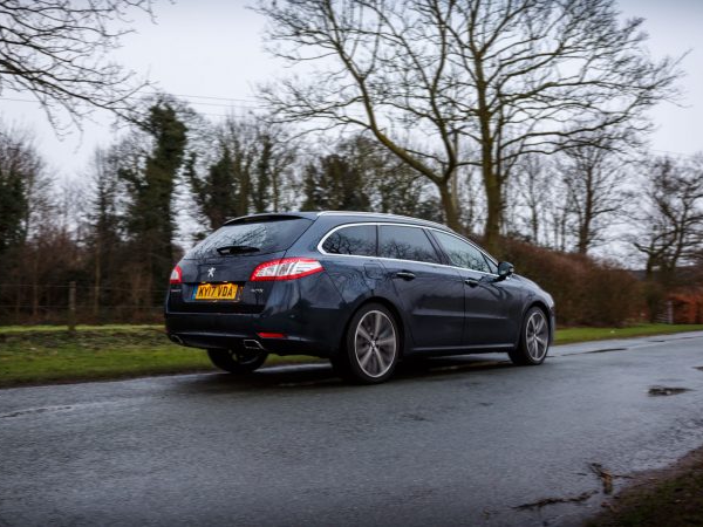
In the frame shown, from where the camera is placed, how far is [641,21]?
17.9 metres

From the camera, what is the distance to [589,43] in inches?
730

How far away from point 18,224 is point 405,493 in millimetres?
30960

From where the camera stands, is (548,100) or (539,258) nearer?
(548,100)

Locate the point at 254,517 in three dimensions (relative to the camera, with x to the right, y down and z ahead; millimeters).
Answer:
(-422, 1107, 3062)

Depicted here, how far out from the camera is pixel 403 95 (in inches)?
774

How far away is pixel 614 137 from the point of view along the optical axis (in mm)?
19005

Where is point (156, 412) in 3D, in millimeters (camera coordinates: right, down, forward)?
(-1447, 1108, 5192)

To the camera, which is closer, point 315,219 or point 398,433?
point 398,433

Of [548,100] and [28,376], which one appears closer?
[28,376]

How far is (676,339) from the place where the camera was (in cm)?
1711

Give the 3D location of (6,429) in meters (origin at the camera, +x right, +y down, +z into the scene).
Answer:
(-2.24, 1.08, 4.53)

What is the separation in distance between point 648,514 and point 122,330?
13978 mm

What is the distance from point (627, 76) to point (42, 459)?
18264mm

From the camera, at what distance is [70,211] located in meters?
34.7

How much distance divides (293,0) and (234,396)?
15.2 m

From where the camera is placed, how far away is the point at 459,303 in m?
7.97

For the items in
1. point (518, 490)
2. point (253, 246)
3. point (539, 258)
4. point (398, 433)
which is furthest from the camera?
point (539, 258)

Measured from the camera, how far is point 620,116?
18.8 metres

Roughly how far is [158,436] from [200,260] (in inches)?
105

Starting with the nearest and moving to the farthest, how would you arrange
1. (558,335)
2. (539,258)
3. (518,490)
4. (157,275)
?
(518,490), (558,335), (539,258), (157,275)

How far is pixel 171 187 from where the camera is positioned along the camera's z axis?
3514 cm

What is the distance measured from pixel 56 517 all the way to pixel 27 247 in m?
29.1
